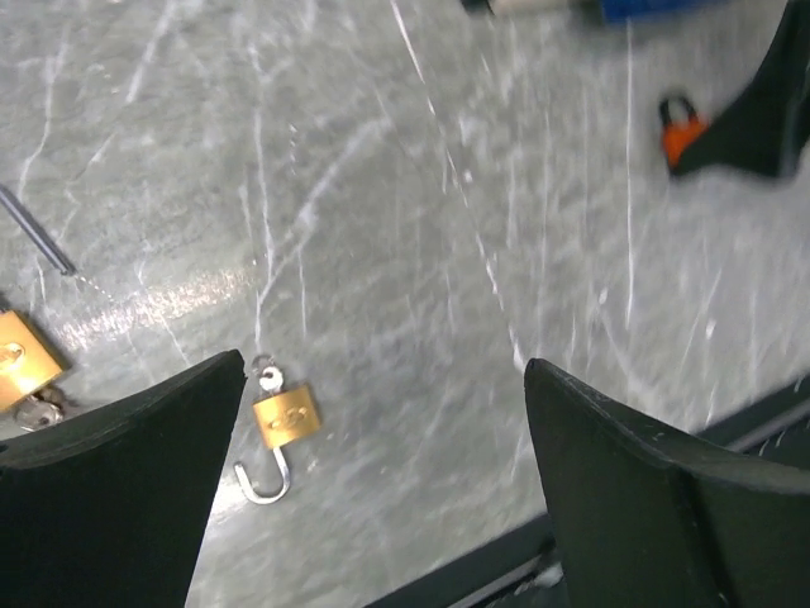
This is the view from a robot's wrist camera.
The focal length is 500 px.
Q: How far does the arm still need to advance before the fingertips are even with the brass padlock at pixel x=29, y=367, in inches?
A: about 2.6 in
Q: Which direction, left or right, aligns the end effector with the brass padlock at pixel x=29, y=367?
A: left
